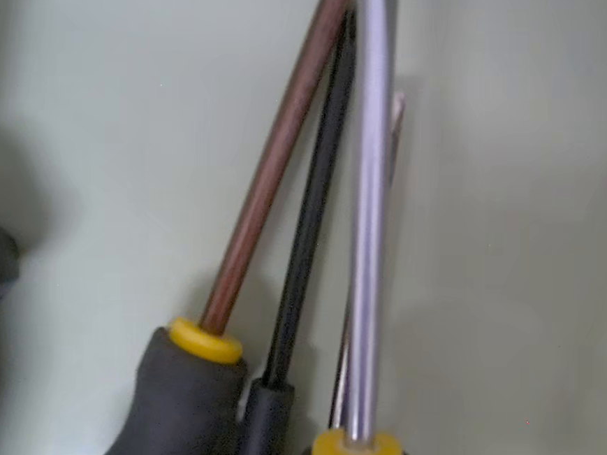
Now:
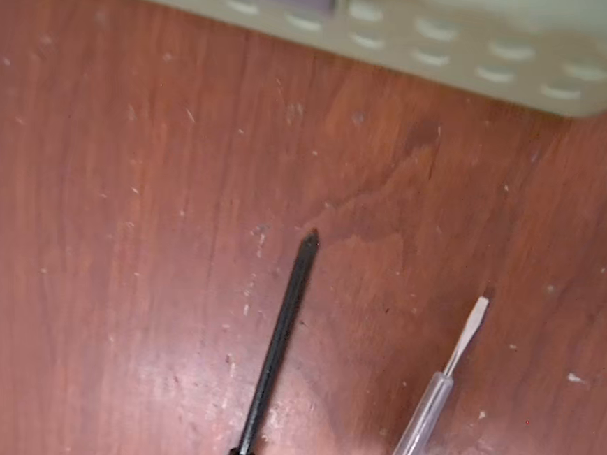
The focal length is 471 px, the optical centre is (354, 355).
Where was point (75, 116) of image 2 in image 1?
out of view
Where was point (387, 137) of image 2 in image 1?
out of view
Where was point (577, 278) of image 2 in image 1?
out of view
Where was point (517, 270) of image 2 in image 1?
out of view
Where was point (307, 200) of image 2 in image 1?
out of view
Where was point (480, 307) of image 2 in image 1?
out of view
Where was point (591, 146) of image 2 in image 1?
out of view
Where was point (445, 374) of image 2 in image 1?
out of view
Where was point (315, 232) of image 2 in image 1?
out of view
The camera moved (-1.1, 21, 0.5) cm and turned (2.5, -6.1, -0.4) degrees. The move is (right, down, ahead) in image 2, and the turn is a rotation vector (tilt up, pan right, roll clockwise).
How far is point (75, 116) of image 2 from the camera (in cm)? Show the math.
Match in image 1: out of view, so can't triangulate
Depth ≈ 13.4 cm
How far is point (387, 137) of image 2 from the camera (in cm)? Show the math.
Match in image 1: out of view, so can't triangulate
Depth ≈ 12.9 cm
